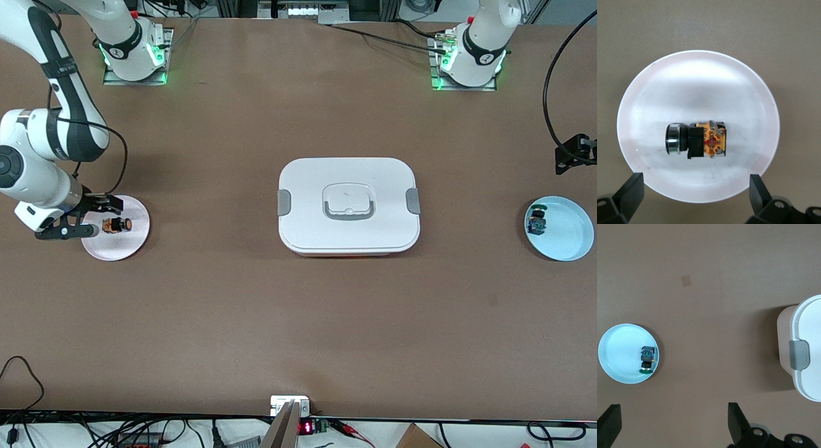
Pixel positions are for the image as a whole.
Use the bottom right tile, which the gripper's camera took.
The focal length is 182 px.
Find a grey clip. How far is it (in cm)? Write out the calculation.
Position in the image: (799, 355)
Edge pixels: (798, 339), (800, 370)
Size in the image = sqrt((800 - 798)^2 + (370 - 339)^2) = 31 px
Actual size: about 6.7 cm
Depth = focal length * actual size / size in the image = 182 * 6.7 / 31 = 39.3 cm
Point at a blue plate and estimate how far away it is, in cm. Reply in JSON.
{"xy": [618, 352], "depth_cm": 55.3}
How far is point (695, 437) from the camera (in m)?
0.59
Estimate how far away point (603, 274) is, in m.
0.52
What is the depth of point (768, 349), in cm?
53.4
